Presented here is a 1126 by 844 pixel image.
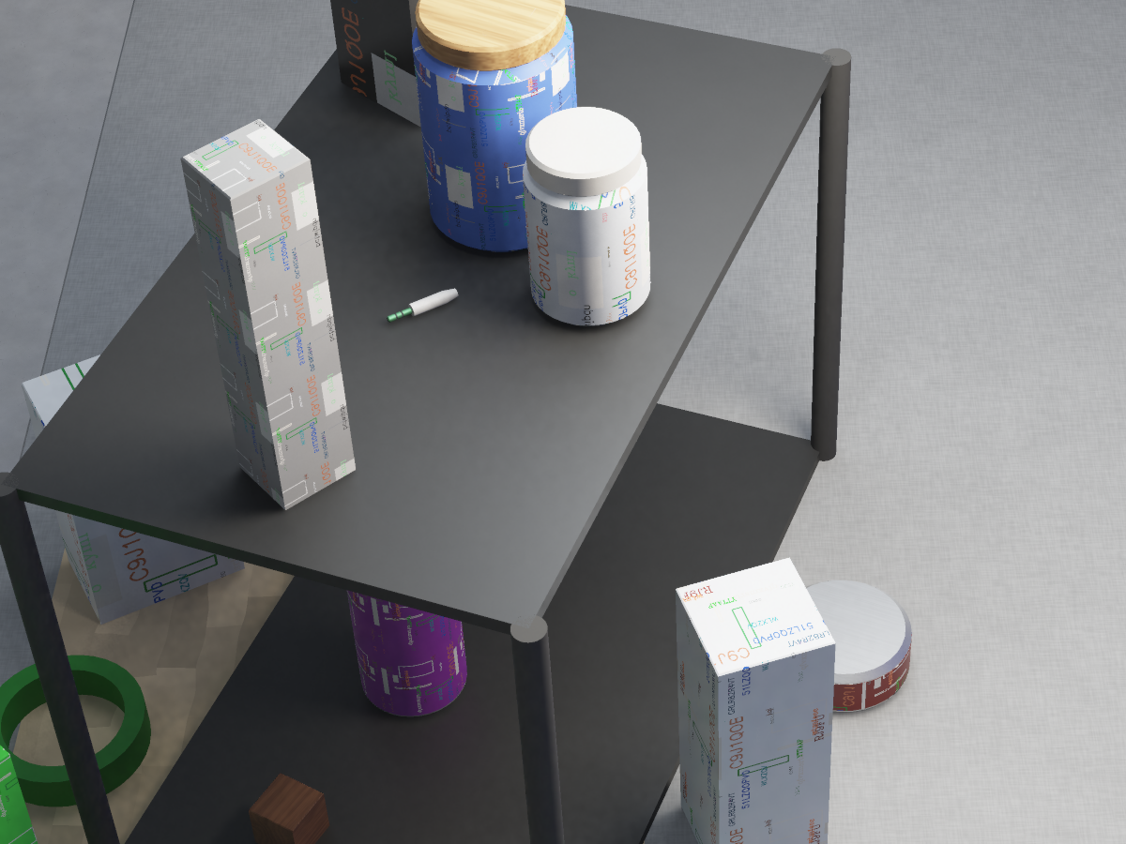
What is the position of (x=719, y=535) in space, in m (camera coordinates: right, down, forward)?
(0.102, 0.075, 1.661)

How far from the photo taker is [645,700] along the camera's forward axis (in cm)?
156.4

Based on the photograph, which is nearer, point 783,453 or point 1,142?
point 783,453

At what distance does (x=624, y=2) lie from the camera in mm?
2117

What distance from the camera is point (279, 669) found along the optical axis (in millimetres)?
1596

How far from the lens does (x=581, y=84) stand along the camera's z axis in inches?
58.60

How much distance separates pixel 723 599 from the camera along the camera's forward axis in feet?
4.506

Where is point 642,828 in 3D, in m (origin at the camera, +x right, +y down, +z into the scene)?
(0.047, 0.240, 1.494)

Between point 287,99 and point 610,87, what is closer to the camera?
point 610,87

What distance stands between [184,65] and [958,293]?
676mm

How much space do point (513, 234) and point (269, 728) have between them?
0.382 metres

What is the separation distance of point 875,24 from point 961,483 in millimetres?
528

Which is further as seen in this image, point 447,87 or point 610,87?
point 610,87

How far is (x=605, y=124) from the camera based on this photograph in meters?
1.290

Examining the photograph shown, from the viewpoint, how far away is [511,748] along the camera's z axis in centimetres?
154.2

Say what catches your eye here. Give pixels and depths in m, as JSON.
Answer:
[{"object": "box", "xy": [754, 708], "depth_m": 1.364}, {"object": "jar", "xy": [586, 217], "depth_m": 1.276}]

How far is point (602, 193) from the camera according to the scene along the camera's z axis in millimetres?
1271

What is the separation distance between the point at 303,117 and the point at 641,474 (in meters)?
0.372
